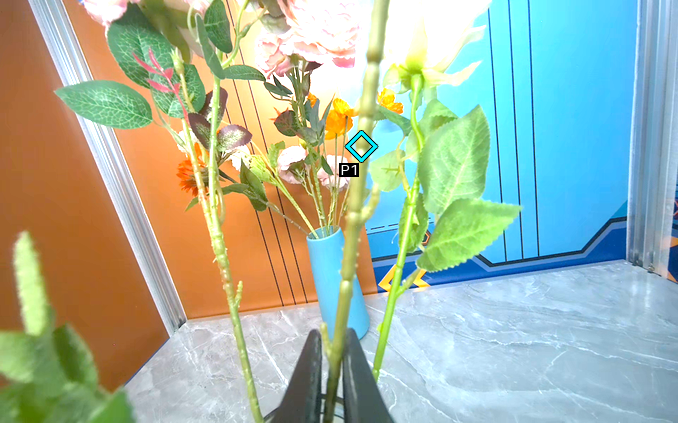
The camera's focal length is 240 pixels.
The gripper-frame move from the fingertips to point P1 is 1 centimetre right, 7 centimetres up and 1 centimetre forward.
